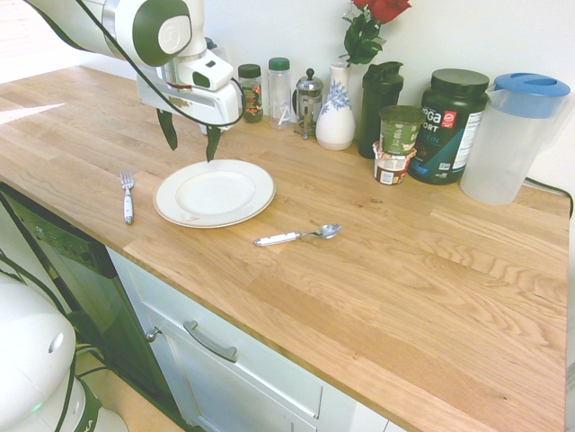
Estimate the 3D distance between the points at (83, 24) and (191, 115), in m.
0.22
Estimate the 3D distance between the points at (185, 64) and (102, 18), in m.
0.14
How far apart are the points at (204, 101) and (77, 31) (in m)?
0.21
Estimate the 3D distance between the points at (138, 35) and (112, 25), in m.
0.04
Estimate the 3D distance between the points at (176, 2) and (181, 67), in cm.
10.5
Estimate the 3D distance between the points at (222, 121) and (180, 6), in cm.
19.3
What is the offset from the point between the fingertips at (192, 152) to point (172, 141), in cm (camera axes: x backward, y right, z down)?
1.0, -3.8, -2.1
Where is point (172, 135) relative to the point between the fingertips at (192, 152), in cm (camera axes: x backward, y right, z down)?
2.0, -3.7, -3.1
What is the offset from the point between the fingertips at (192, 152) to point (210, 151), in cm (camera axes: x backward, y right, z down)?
3.9, 4.6, 0.5
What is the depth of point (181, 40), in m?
0.50
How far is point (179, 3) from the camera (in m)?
0.48
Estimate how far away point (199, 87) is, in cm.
59.7
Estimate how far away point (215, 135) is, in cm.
68.9
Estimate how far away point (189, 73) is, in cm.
57.6
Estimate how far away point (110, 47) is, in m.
0.48
